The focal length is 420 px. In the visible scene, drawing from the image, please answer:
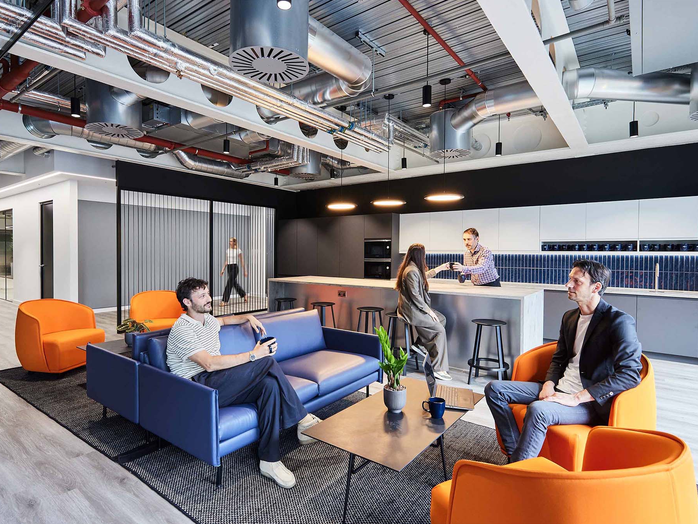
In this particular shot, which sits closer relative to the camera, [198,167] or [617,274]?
[617,274]

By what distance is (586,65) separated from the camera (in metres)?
4.99

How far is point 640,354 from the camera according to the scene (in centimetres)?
254

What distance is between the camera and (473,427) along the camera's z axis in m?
3.56

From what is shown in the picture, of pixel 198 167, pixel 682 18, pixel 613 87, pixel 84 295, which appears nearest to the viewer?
pixel 682 18

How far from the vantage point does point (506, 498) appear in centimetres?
138

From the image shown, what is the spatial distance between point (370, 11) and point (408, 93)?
207 centimetres

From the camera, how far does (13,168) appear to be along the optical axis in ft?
28.8

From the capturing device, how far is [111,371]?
10.7 ft

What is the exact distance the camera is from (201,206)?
1059 centimetres

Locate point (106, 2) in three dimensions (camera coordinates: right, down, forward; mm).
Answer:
(-1448, -1541, 2445)

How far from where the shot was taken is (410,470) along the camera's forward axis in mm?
2821

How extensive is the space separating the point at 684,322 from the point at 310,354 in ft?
16.6

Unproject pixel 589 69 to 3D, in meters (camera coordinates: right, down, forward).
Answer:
(2.33, -1.87, 4.15)

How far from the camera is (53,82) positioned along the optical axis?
5.23 metres

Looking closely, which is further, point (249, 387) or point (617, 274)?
point (617, 274)

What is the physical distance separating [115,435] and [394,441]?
2387mm

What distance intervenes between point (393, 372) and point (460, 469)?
112cm

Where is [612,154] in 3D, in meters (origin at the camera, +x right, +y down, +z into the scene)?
(3.95, -1.62, 6.43)

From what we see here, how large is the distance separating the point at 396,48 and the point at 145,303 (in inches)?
182

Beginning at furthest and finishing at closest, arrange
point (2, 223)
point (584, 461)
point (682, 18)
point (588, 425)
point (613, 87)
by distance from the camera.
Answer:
1. point (2, 223)
2. point (613, 87)
3. point (682, 18)
4. point (588, 425)
5. point (584, 461)

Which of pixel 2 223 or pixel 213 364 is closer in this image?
pixel 213 364

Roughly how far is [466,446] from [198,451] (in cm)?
193
